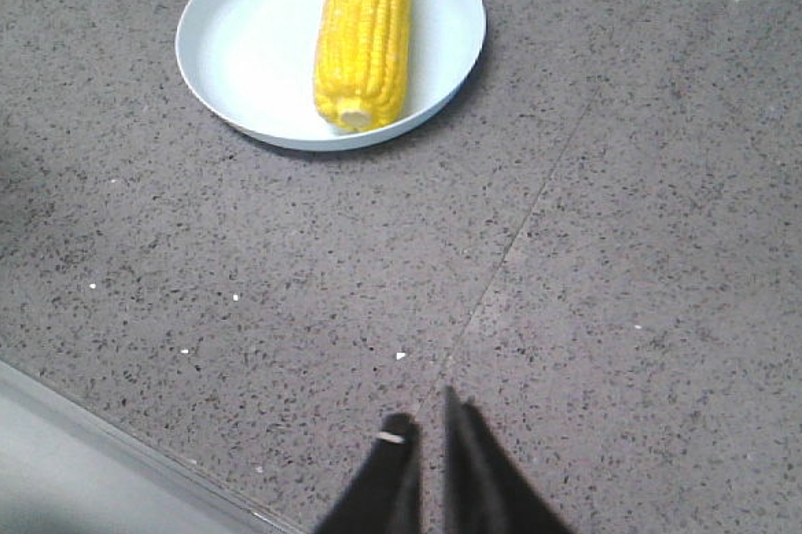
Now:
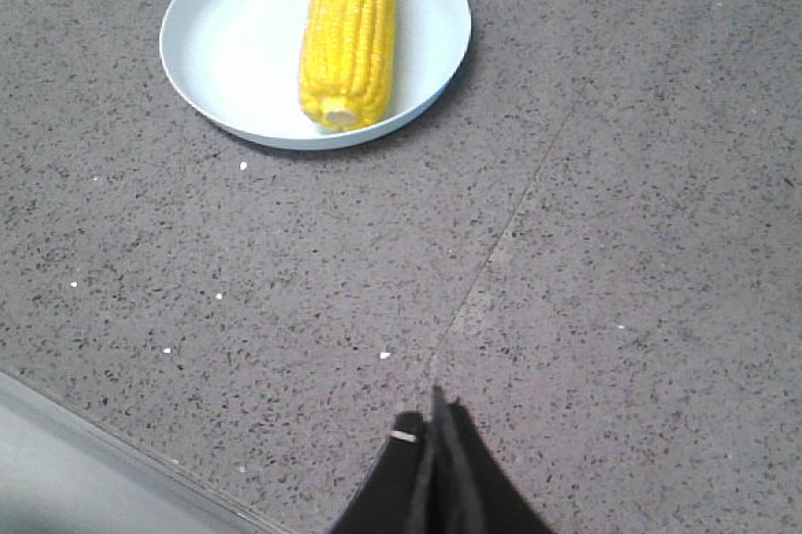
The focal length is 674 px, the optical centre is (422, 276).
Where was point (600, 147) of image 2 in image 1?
[616, 146]
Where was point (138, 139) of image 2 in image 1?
[154, 141]
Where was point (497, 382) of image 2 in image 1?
[514, 382]
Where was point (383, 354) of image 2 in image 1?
[399, 355]
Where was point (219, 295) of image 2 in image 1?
[235, 296]
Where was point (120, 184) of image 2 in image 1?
[137, 186]
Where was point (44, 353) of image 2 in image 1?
[64, 354]
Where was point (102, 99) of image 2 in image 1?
[119, 102]
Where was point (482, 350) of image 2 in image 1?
[498, 351]
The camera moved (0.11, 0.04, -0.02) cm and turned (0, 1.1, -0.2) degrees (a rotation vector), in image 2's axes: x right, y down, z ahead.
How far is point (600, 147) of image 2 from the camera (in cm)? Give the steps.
Match in image 1: (616, 146)
Lens distortion: small
With the camera's turn undone = (616, 146) rotated by (0, -1.1, 0.2) degrees = (603, 147)
Shift in x = 603 - 600 = 3 px, too small to triangulate
Estimated depth: about 38.1 cm
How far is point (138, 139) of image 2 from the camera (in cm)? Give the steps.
Match in image 1: (154, 141)
Lens distortion: small
With the camera's turn undone = (154, 141) rotated by (0, -1.1, 0.2) degrees = (139, 139)
Shift in x = 139 - 138 = 1 px, too small to triangulate
Estimated depth: about 38.8 cm
